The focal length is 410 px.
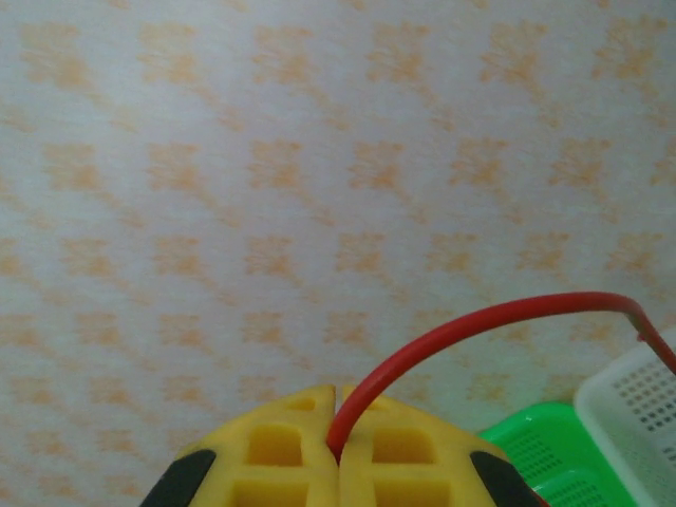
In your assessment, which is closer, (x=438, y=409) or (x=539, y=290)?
(x=539, y=290)

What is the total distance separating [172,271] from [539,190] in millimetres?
374

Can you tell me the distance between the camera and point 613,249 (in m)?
0.418

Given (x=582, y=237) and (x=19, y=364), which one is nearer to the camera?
(x=582, y=237)

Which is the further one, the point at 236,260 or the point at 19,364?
the point at 19,364

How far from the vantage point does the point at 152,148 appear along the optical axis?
14.60 inches

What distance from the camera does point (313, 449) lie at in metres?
0.064

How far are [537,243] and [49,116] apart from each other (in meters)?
0.470

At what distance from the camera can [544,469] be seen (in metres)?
0.527

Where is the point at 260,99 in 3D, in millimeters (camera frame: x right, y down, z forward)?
(-70, -128, 351)

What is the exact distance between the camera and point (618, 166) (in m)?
0.378

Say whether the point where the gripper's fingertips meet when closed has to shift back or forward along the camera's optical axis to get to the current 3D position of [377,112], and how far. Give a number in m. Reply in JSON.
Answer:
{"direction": "forward", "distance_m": 0.263}

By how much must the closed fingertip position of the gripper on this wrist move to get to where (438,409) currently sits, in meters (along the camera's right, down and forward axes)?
(0.122, 0.167, 0.429)

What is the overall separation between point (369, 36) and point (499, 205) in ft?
0.637

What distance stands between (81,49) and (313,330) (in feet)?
1.107

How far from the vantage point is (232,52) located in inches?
13.16

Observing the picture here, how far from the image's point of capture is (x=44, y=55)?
1.100 ft

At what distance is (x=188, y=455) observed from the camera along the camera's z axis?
0.204 feet

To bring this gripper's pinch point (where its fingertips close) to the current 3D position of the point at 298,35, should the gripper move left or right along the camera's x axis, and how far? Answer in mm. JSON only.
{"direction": "left", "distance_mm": 35}

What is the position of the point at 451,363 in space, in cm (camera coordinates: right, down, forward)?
(13.0, 13.5, 48.9)

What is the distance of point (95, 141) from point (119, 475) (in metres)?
0.481

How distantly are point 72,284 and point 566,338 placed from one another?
0.551 m

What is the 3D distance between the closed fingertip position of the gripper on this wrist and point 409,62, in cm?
31.4

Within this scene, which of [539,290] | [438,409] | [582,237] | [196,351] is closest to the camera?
[582,237]

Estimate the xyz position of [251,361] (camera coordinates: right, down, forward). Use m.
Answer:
(-0.106, 0.132, 0.486)

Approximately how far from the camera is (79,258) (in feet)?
1.384

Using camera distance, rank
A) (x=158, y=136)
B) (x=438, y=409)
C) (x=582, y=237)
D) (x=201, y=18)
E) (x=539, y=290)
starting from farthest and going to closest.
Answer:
(x=438, y=409)
(x=539, y=290)
(x=582, y=237)
(x=158, y=136)
(x=201, y=18)
